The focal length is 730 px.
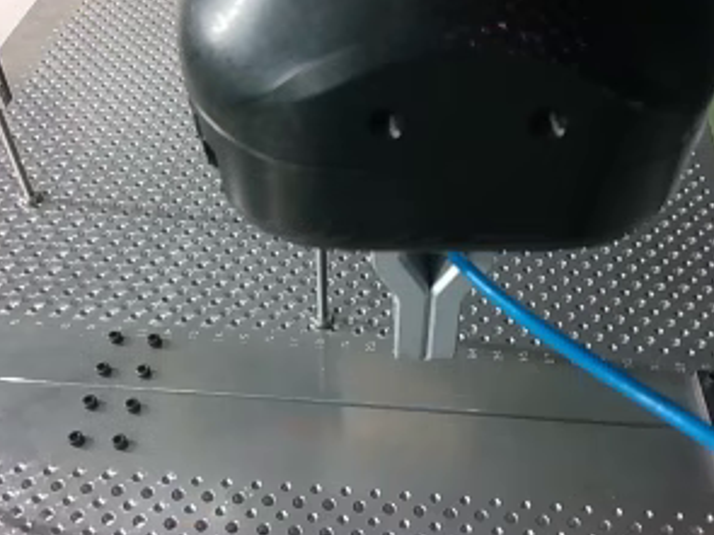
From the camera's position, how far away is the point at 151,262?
24.97 inches

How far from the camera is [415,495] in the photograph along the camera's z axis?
48.7 centimetres

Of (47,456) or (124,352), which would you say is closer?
(47,456)

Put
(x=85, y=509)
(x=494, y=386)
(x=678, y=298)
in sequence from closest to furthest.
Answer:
(x=85, y=509) < (x=494, y=386) < (x=678, y=298)

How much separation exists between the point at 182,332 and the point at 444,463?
0.228m

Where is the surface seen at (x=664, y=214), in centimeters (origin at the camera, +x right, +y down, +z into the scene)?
(29.0, -5.0, 69.4)

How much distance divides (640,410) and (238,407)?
0.966ft

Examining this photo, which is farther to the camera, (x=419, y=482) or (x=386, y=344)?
(x=386, y=344)

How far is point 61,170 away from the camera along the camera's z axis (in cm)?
71.7

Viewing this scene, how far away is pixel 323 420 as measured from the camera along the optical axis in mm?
526

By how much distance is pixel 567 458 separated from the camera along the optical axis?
508 mm

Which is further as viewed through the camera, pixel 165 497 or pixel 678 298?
pixel 678 298

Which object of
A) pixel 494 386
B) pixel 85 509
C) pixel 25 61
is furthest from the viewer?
pixel 25 61

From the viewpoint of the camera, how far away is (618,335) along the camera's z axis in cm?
58.6

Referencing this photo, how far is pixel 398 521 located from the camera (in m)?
0.473

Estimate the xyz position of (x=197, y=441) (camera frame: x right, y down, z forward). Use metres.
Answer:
(-0.112, 0.122, 0.512)

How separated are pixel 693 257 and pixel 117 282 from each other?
499 millimetres

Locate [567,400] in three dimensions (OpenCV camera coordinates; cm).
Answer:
(15.6, 9.9, 54.2)

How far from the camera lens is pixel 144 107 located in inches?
31.22

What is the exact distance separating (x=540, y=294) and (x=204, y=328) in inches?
10.98

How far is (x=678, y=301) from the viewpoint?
61.4cm

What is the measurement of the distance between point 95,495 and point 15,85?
1.710 feet

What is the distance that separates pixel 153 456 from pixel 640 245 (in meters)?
0.450
